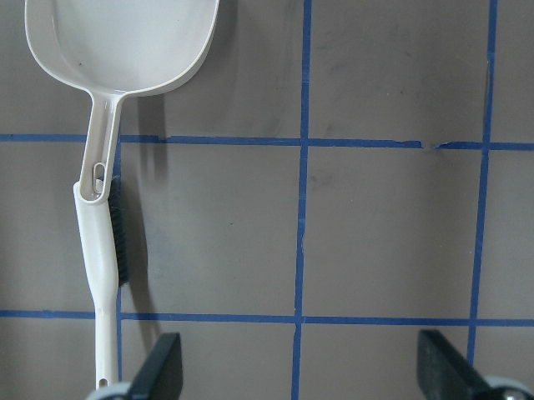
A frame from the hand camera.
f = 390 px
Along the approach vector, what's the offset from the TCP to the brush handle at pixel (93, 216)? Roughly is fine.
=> 12 inches in the pointing direction.
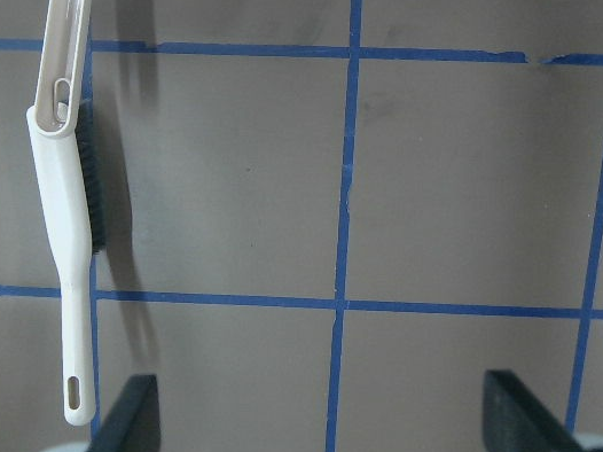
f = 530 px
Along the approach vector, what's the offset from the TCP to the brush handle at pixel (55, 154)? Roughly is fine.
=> 12 inches in the pointing direction.
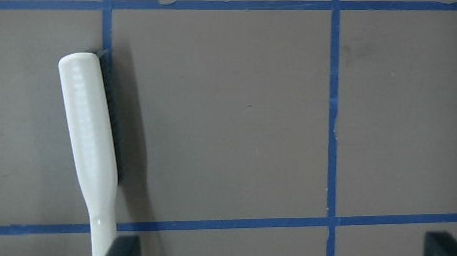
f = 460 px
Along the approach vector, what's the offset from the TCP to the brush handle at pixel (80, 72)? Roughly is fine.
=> 11 inches in the pointing direction.
